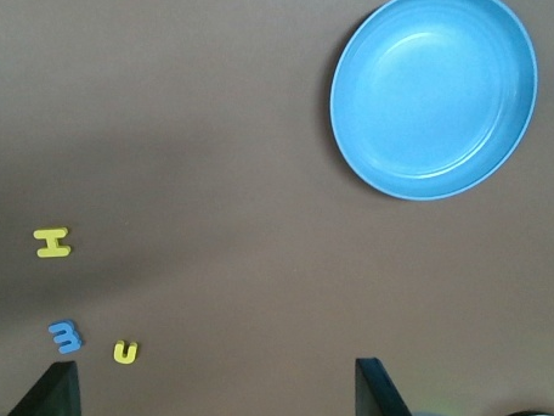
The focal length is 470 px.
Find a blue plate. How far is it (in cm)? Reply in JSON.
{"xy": [434, 90], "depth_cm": 45.3}
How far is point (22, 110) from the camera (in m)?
0.443
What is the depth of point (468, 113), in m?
0.461
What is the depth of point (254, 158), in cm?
46.9
